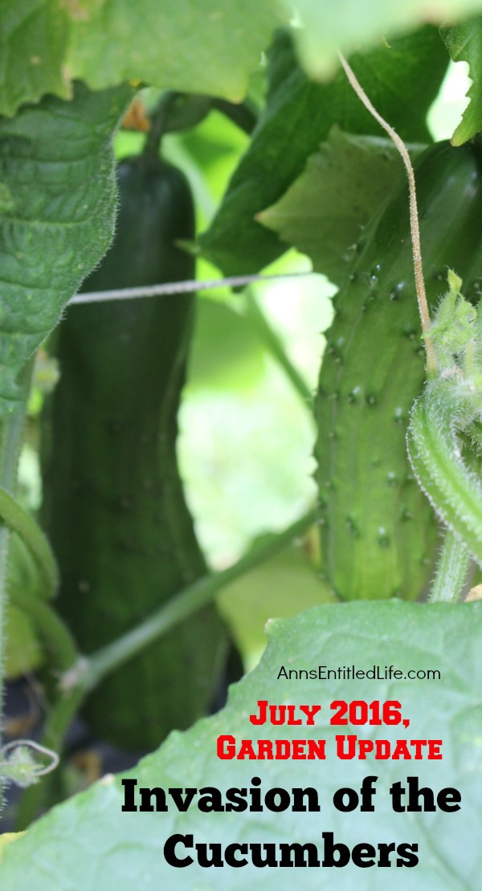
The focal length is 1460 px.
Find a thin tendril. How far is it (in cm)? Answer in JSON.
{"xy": [414, 213], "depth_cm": 32.1}
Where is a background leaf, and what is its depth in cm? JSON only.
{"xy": [312, 126], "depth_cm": 39.4}
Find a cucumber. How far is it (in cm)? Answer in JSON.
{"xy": [131, 471], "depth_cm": 49.1}
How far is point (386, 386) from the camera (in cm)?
36.4
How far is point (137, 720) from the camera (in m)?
0.52
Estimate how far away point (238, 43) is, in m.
0.29
